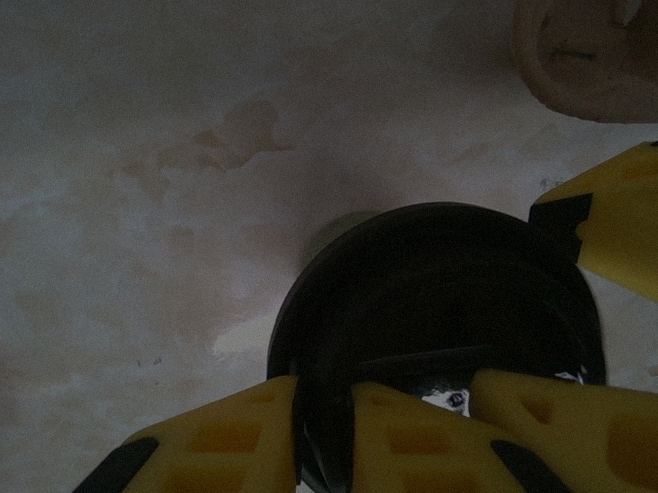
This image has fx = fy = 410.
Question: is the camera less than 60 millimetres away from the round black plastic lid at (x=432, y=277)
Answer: no

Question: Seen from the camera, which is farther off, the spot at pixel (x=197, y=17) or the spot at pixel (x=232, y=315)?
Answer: the spot at pixel (x=232, y=315)

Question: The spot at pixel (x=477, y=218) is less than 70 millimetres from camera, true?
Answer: no

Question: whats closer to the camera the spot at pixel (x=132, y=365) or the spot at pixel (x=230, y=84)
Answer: the spot at pixel (x=230, y=84)

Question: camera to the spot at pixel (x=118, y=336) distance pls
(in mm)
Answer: roughly 211 millimetres

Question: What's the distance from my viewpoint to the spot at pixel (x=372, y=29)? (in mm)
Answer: roughly 182 millimetres

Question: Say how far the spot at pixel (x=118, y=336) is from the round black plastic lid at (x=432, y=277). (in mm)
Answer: roughly 186 millimetres

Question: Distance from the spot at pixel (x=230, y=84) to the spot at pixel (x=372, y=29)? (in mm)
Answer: roughly 69 millimetres

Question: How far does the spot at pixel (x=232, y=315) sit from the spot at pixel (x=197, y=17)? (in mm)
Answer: roughly 142 millimetres

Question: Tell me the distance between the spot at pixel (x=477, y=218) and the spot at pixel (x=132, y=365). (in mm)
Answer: roughly 197 millimetres

